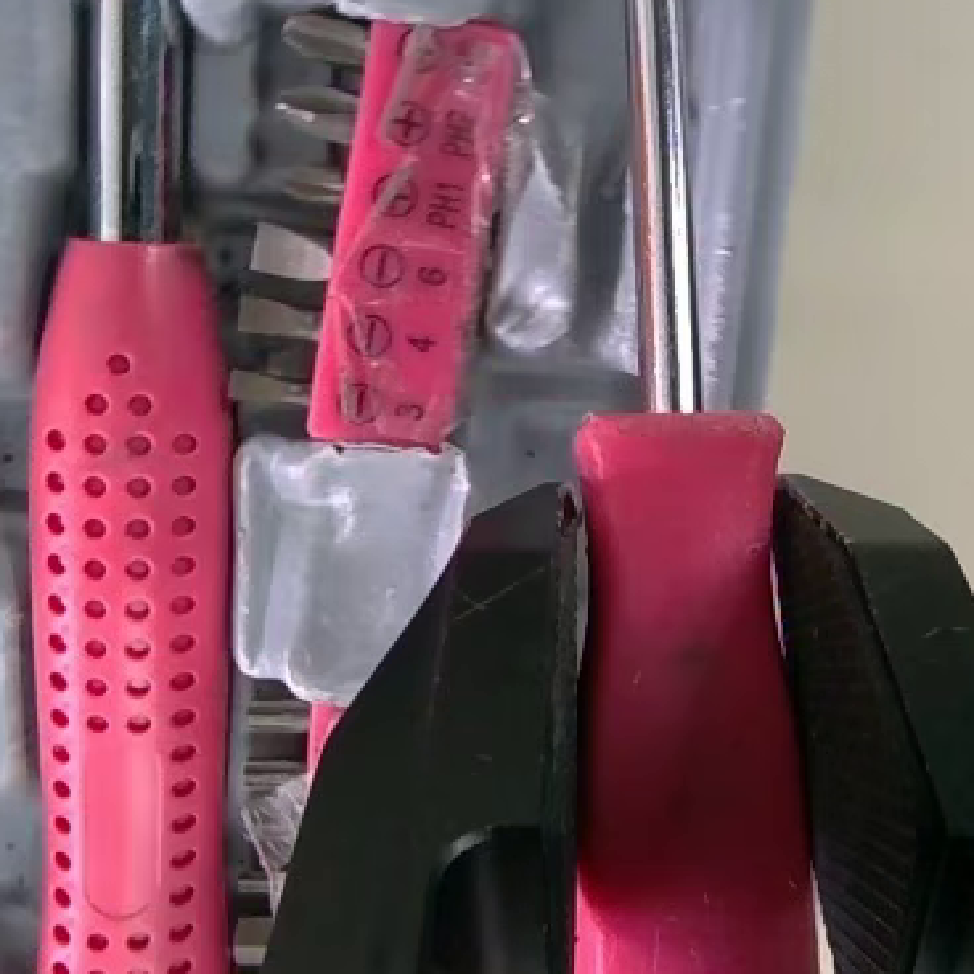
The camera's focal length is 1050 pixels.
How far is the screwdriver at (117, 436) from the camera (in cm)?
11.3
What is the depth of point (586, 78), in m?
0.122
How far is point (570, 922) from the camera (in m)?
0.066
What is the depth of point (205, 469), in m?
0.121
